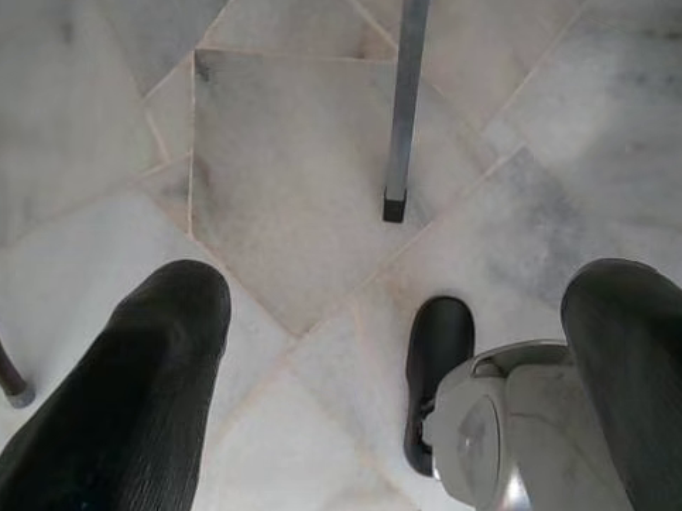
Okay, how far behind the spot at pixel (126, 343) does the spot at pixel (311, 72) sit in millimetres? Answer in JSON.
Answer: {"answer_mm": 560}
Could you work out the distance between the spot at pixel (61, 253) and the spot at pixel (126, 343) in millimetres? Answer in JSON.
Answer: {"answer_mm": 637}
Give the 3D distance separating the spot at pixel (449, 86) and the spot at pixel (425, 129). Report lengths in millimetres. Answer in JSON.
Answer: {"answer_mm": 53}
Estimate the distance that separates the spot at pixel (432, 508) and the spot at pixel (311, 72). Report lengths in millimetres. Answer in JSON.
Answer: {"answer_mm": 497}
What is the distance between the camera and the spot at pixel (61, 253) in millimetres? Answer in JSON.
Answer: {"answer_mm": 642}
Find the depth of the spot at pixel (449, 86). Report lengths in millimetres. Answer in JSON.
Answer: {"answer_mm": 624}
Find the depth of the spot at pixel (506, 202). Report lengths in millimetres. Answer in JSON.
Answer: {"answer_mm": 618}
